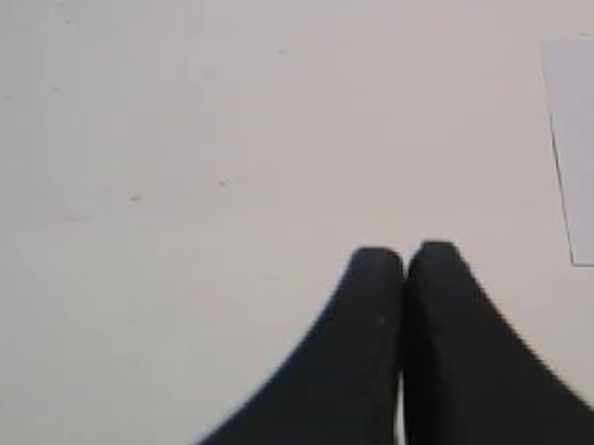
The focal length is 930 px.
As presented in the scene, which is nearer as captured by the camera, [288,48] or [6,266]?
[6,266]

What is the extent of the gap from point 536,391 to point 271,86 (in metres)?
0.511

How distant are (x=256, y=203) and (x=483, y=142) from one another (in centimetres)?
12.9

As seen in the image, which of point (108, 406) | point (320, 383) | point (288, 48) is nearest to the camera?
point (320, 383)

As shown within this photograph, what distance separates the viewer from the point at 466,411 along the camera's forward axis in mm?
78

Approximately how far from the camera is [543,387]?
0.083 metres

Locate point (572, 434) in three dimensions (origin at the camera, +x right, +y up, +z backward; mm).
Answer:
(22, -17, -74)

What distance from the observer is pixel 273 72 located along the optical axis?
23.38 inches

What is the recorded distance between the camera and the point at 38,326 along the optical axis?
441mm

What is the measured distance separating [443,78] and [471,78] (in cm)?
1.8

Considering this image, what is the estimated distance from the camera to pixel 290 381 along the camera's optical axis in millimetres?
85

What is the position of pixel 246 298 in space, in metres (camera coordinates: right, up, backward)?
(-0.022, -0.034, -0.436)

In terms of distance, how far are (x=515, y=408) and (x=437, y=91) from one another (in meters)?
0.487

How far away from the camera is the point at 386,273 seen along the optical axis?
107mm

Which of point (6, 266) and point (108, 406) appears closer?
point (108, 406)

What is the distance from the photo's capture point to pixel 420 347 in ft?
0.313

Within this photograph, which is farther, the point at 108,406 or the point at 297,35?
the point at 297,35

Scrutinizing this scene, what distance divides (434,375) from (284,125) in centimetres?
46.2

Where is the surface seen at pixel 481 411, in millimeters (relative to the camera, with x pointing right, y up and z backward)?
(15, -15, -78)

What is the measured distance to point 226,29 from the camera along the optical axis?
64.9 cm

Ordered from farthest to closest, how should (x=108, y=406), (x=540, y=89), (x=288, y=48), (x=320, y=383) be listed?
1. (x=288, y=48)
2. (x=540, y=89)
3. (x=108, y=406)
4. (x=320, y=383)

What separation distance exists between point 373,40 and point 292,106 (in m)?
0.092

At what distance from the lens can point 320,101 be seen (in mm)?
561
